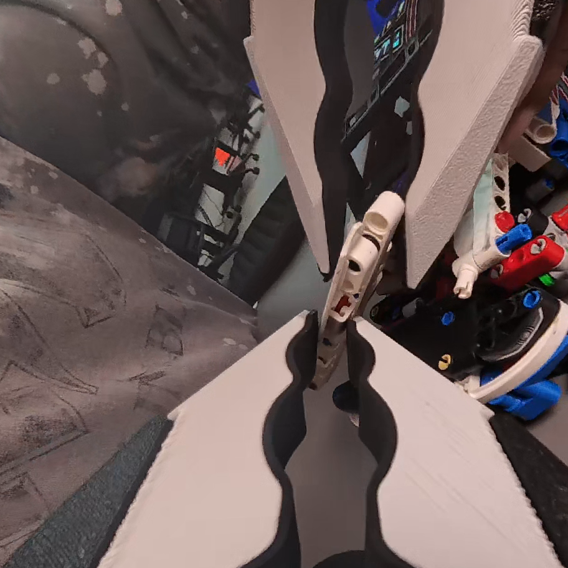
Depth to the thin white toy beam at (361, 269), please.
Answer:
Approx. 12.9 cm.
Depth to the spot at pixel (189, 44), please.
Answer:
Approx. 36.9 cm.
Depth to the spot at pixel (189, 334), please.
Answer:
Approx. 38.0 cm.
Depth to the spot at pixel (337, 503), please.
Answer:
Approx. 22.9 cm.
Depth to the spot at pixel (15, 33), please.
Answer:
Approx. 36.5 cm.
Depth to the spot at pixel (532, 282), please.
Answer:
Approx. 14.0 cm.
distance from camera to the spot at pixel (79, 157)?
Answer:
Approx. 40.1 cm.
Let me check the distance from the spot at pixel (337, 503) to the spot at pixel (189, 334).
Answer:
Approx. 19.0 cm.
